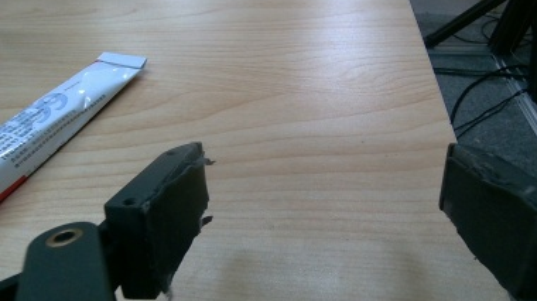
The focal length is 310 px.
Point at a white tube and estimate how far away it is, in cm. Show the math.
Location: (54, 117)
Edge pixels: (42, 97), (76, 133)
Size in pixels = √((76 − 42)² + (133 − 97)²) = 50 px
Physical size ≈ 2.5 cm
Depth = focal length × physical size ÷ size in pixels = 310 × 2.5 ÷ 50 = 15.5 cm
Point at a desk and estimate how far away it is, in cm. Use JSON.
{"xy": [297, 64], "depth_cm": 18.9}
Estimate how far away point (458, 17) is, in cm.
113.3
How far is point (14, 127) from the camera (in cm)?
13.9
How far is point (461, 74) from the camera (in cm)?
110.4
